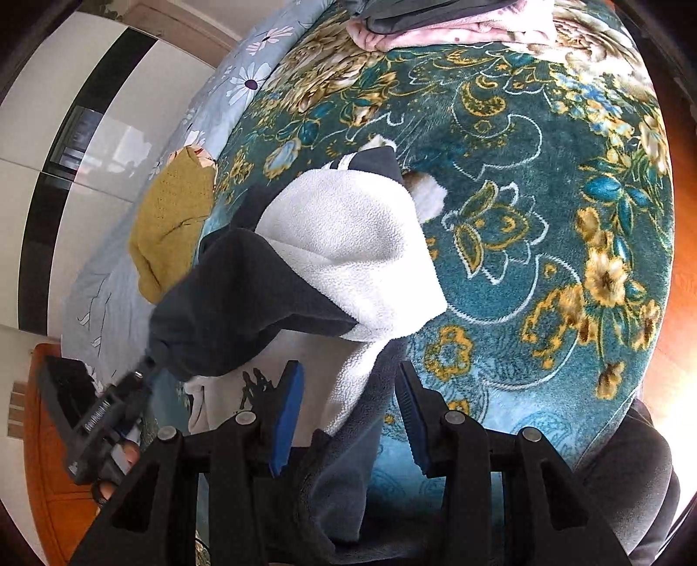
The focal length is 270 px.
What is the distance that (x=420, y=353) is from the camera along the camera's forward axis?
0.197 m

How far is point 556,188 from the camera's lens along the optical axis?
0.487 feet

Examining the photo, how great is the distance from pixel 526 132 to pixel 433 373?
22.3 centimetres

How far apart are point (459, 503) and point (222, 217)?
1.665 ft

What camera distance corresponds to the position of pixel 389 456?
7.57 inches

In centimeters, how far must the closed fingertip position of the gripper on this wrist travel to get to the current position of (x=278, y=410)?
5.4

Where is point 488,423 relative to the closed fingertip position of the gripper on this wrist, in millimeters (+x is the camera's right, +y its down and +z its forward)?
(99, 54, 27)

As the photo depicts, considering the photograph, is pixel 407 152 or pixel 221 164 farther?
pixel 221 164

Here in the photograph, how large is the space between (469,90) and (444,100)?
0.032 metres

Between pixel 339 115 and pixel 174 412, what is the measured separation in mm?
654

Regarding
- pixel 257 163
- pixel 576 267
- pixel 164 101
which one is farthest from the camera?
pixel 164 101

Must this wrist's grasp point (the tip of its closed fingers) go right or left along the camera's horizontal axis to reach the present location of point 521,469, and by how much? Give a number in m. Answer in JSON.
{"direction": "right", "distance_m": 0.048}

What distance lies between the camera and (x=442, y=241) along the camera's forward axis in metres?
0.198

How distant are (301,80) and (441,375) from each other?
0.555 m

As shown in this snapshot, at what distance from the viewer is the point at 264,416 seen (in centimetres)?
7.8

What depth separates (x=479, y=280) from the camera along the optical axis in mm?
179

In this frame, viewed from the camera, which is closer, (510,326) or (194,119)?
(510,326)

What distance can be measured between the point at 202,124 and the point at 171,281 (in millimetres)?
449

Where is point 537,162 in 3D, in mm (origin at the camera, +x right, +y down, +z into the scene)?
(154, -109, 158)

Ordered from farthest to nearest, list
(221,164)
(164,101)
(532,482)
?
1. (164,101)
2. (221,164)
3. (532,482)

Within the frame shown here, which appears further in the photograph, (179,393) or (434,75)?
(179,393)

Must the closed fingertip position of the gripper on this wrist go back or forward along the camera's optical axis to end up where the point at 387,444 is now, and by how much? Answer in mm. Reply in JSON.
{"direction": "forward", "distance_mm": 66}

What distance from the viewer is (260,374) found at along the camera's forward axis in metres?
0.280

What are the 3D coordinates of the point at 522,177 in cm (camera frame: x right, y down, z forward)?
(13.8, -9.4, 16.4)

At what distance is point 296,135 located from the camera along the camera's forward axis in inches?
13.74

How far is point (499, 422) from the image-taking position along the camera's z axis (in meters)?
0.152

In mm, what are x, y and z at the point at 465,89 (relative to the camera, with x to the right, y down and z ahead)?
(123, -217, 199)
